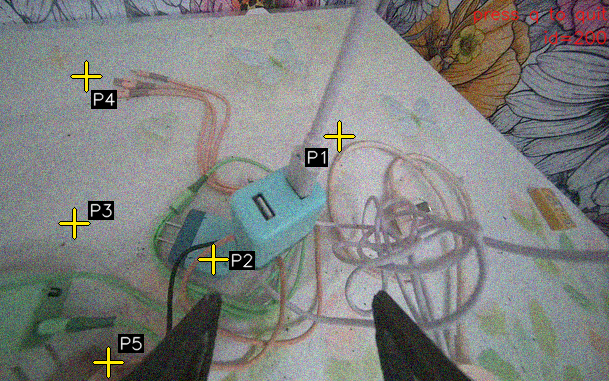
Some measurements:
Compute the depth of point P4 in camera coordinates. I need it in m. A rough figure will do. Maybe 0.24 metres.
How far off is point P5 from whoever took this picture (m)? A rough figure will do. 0.13 metres from the camera.
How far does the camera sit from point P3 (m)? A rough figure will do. 0.17 metres from the camera.
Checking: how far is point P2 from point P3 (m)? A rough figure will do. It's about 0.12 metres.
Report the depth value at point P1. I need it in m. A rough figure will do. Its depth is about 0.29 metres.
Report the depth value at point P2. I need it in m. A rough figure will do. That's 0.16 metres.
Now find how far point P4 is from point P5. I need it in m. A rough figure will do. I get 0.26 metres.
